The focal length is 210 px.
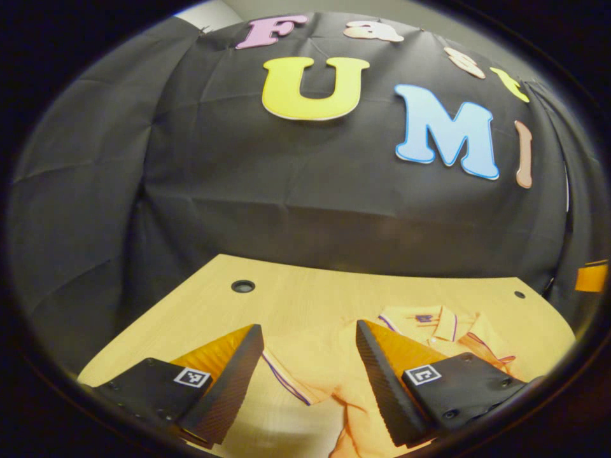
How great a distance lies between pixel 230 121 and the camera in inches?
22.13

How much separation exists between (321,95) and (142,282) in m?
1.15

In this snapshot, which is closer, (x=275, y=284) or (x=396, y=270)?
(x=275, y=284)

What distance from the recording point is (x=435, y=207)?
1.654 feet

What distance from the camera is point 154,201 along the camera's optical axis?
0.64m

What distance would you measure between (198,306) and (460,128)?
3.051 feet

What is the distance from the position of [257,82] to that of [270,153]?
1.155 feet

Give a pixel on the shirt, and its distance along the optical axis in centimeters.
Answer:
(347, 375), 21.7 centimeters

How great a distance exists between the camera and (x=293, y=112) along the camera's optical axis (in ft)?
1.77

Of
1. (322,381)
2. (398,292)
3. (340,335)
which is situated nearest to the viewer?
(322,381)

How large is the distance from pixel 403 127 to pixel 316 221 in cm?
43.3

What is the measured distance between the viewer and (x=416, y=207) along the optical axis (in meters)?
0.51

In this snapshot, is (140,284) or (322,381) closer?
(322,381)

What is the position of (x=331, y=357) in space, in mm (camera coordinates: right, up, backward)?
(39, -226, -256)

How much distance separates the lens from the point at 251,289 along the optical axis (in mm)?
430

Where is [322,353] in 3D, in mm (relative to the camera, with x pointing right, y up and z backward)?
(26, -222, -264)

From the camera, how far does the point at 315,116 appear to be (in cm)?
53.4

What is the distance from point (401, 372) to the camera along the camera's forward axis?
0.07 m
